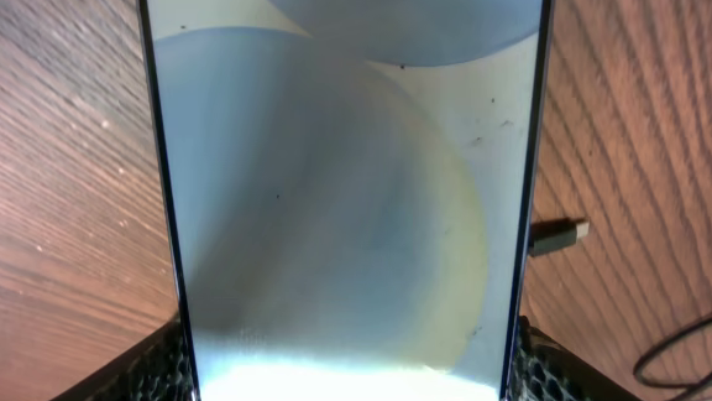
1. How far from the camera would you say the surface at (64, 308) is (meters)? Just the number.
0.20
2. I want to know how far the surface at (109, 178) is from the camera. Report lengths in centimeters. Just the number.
14
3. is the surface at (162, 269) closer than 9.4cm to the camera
No.
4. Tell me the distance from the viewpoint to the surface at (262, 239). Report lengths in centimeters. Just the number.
8
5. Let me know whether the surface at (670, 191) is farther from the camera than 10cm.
Yes.
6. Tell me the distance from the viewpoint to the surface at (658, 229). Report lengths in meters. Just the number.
0.18
